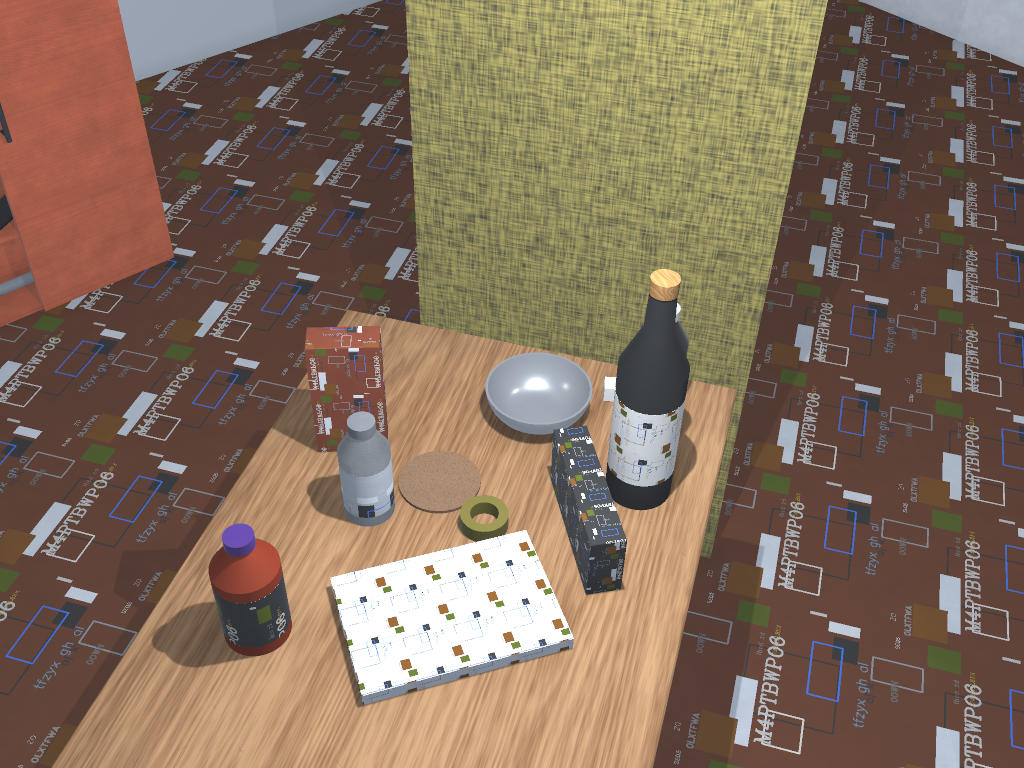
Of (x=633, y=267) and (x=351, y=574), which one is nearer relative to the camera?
(x=351, y=574)

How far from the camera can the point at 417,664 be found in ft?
3.71

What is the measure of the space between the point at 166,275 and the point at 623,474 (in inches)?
69.95

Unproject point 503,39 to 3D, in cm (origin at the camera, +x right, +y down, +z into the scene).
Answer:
(-1.2, -47.0, 156.6)

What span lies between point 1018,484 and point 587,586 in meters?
1.42

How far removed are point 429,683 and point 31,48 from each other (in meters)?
1.74

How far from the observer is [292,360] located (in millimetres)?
2519

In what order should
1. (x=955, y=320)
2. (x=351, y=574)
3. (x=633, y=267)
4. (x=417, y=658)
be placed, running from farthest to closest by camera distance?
1. (x=955, y=320)
2. (x=633, y=267)
3. (x=351, y=574)
4. (x=417, y=658)

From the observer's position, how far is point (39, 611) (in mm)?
2015

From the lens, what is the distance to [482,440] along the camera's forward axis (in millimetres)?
1385

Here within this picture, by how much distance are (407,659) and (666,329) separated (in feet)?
1.37

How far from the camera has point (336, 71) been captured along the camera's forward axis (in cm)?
351.1

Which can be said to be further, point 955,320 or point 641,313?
point 955,320

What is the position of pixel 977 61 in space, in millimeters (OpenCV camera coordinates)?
(1473, -1021, 3635)

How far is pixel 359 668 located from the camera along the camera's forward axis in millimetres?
1126

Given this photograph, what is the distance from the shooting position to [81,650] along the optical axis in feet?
6.42

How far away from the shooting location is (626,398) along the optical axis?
1208 mm
